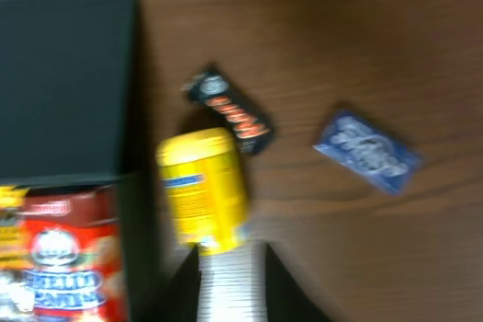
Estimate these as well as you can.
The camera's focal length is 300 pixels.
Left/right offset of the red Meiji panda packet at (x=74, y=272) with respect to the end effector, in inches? left: 4.2in
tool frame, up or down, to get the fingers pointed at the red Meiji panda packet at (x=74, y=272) down
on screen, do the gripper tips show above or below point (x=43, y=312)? above
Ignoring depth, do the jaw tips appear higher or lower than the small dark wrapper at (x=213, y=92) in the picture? lower
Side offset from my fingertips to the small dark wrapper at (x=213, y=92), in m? left: 0.013m
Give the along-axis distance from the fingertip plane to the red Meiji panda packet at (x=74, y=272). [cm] 7.9cm
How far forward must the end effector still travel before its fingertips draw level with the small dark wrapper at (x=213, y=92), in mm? 179mm
